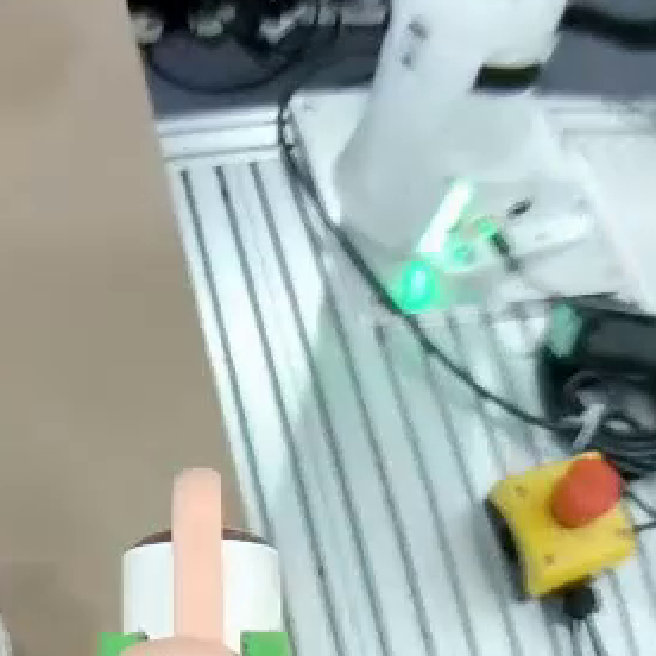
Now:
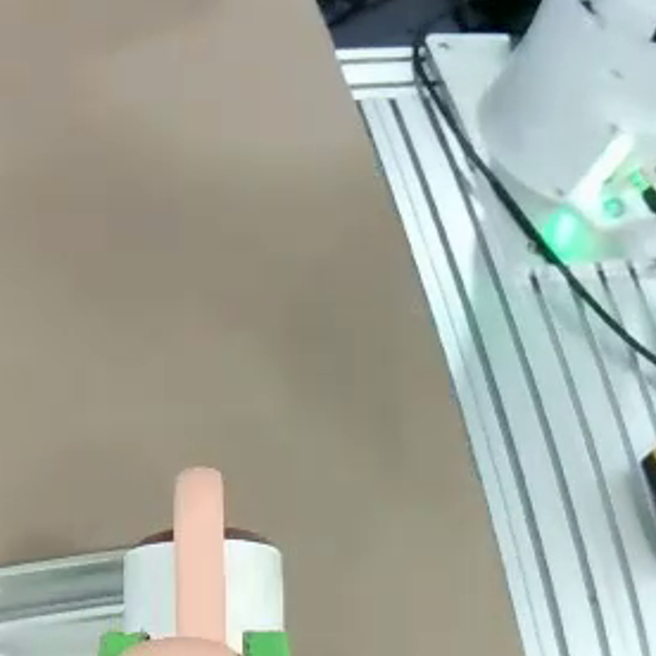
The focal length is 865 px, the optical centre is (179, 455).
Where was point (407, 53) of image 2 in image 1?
[274, 117]
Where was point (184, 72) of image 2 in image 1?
[13, 160]
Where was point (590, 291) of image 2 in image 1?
[435, 339]
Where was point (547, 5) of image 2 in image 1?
[380, 64]
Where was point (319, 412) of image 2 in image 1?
[101, 468]
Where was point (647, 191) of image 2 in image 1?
[493, 237]
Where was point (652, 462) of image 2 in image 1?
[489, 503]
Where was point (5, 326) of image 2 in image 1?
out of view
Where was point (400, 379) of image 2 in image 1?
[179, 436]
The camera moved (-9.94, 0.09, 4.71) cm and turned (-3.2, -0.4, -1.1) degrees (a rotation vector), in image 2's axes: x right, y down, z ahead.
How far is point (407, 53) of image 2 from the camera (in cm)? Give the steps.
Match in image 1: (274, 117)
Lens distortion: too large to triangulate
Depth by eye: about 66.6 cm
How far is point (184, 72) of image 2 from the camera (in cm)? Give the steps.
Match in image 1: (13, 160)
Lens distortion: too large to triangulate
Depth by eye: about 45.6 cm
